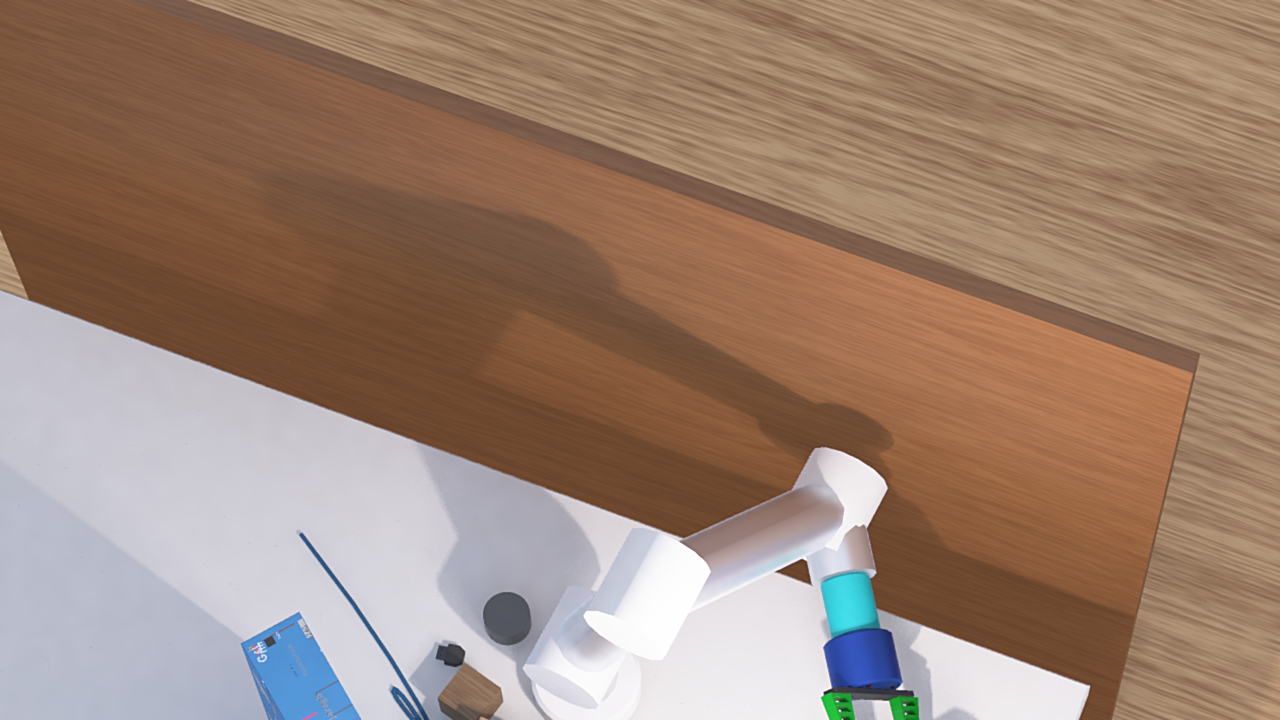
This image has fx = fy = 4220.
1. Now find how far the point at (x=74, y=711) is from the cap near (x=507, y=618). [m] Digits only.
0.43
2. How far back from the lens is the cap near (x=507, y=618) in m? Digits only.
4.07
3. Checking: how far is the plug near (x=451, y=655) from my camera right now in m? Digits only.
4.08
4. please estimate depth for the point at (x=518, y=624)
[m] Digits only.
4.07
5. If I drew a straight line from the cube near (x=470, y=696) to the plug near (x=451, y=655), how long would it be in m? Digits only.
0.07
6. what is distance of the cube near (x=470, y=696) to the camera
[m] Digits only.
4.03
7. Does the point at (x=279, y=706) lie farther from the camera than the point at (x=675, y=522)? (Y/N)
N.
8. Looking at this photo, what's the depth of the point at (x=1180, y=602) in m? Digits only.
4.83
